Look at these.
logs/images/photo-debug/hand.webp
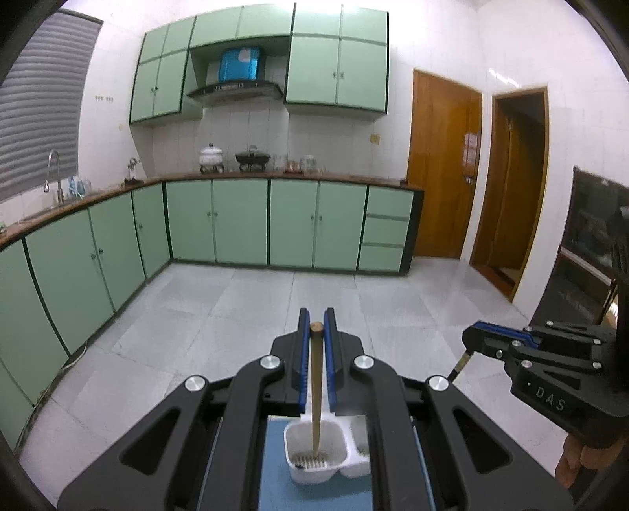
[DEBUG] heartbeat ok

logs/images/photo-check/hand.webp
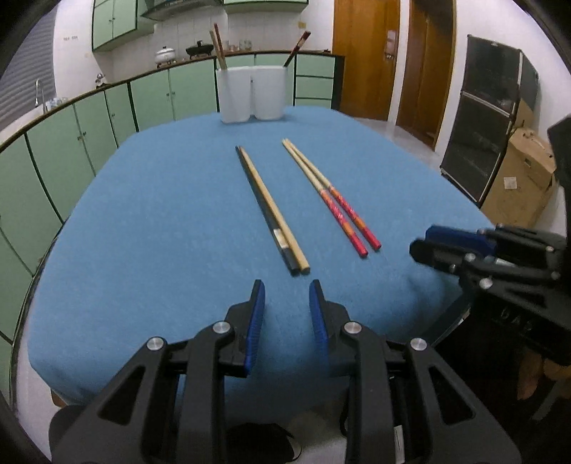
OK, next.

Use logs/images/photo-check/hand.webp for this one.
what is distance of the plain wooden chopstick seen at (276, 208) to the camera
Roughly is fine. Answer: 0.2 metres, roughly.
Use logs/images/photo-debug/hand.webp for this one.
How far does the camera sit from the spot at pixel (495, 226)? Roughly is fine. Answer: 2.2 metres or so.
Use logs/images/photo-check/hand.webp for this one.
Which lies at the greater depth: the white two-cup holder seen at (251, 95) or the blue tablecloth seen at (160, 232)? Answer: The white two-cup holder.
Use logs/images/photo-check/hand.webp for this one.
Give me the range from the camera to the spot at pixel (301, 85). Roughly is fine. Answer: The camera is 1.7 metres from the spot at pixel (301, 85).
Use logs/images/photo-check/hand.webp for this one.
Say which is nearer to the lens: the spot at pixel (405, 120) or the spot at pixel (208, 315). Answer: The spot at pixel (208, 315) is closer.
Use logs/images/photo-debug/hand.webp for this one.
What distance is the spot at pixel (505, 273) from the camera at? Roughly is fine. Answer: Approximately 2.2 metres.
